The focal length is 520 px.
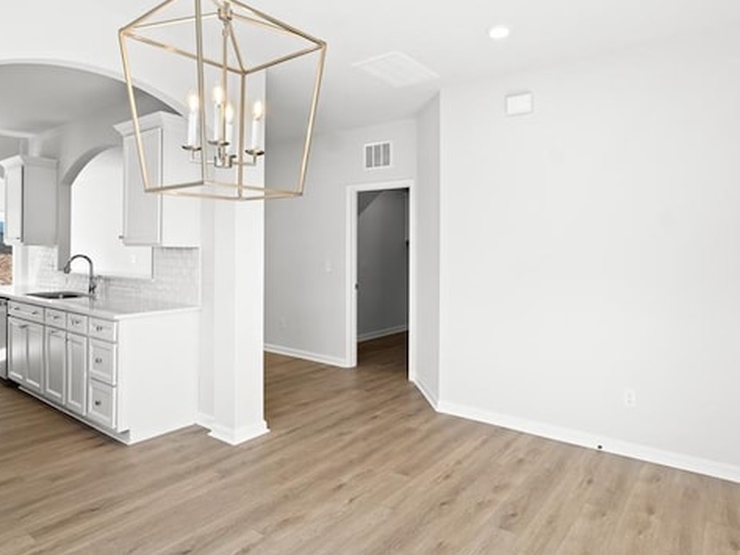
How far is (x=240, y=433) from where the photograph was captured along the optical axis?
3760 mm

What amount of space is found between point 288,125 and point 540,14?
3.34 meters

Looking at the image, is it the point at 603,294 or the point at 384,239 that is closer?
the point at 603,294

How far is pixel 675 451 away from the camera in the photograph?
10.9 feet

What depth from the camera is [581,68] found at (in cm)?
363

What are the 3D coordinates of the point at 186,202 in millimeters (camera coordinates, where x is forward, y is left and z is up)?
(4027, 1403, 579)

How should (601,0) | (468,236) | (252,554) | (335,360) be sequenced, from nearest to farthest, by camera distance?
(252,554), (601,0), (468,236), (335,360)

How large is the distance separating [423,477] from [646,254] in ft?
6.79

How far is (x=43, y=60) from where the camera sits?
2.89 meters

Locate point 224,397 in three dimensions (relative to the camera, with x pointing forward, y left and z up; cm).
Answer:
(385, 106, -88)

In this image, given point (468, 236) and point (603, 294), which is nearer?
point (603, 294)

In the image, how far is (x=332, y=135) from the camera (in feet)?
19.8

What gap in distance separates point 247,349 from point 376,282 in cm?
422

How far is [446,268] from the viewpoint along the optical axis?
14.5 ft

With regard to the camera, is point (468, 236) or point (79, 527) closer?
point (79, 527)

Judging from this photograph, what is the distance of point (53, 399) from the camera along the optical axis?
4.39 meters

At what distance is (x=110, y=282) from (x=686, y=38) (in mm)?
5264

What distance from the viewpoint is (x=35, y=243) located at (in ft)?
19.2

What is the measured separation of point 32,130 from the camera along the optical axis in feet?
19.9

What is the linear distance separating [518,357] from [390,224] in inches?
179

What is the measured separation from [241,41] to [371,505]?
2.96 m

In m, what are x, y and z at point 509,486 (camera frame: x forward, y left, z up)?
(3.04, -0.83, -1.24)

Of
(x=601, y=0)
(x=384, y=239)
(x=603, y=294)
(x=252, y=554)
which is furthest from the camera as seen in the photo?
(x=384, y=239)
